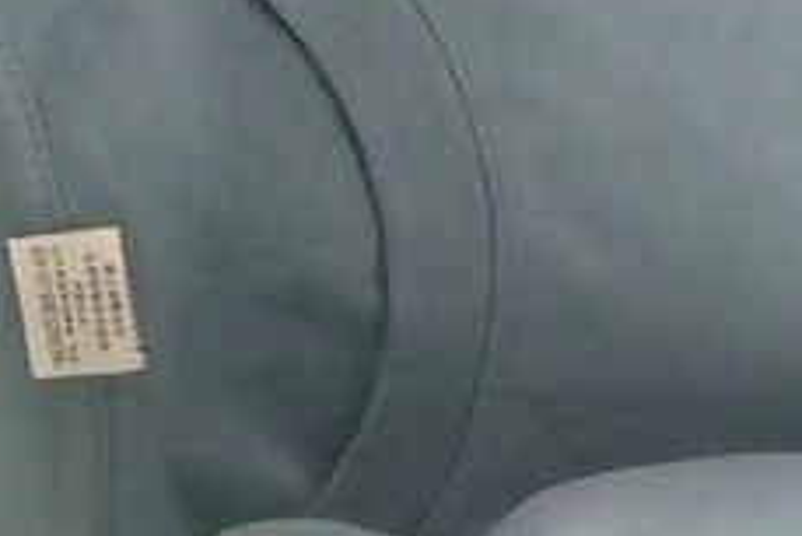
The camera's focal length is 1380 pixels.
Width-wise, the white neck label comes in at 19 mm.
